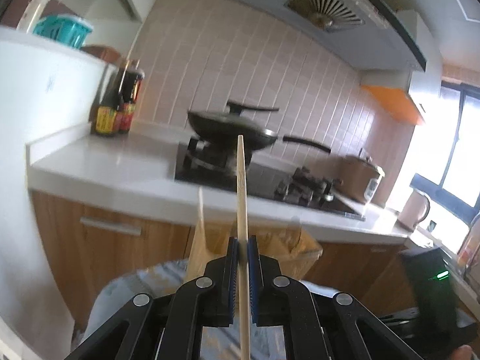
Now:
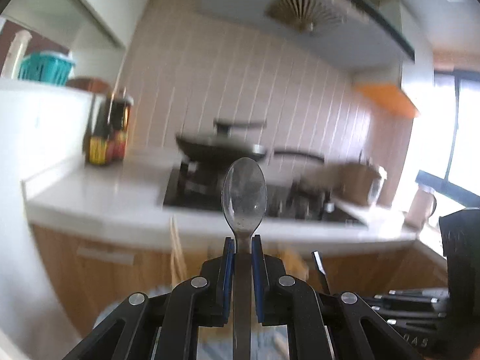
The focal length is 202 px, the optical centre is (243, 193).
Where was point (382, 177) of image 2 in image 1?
[380, 175]
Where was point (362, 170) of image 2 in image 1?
[360, 167]
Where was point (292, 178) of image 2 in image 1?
[294, 165]
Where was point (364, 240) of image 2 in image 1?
[360, 232]
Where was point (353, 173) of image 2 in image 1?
[352, 168]
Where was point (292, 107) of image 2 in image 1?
[300, 98]
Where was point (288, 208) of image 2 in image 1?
[291, 193]
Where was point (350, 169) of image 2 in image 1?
[349, 164]
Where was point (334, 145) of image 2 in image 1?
[336, 139]
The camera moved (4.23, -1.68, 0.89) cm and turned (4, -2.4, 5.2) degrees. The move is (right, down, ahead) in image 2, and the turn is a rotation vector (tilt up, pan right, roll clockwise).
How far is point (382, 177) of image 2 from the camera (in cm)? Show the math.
Match in image 1: (380, 175)
Lens distortion: too large to triangulate
Estimated depth: about 91.4 cm
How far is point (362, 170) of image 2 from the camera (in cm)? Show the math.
Match in image 1: (360, 167)
Lens distortion: too large to triangulate
Estimated depth: about 95.3 cm
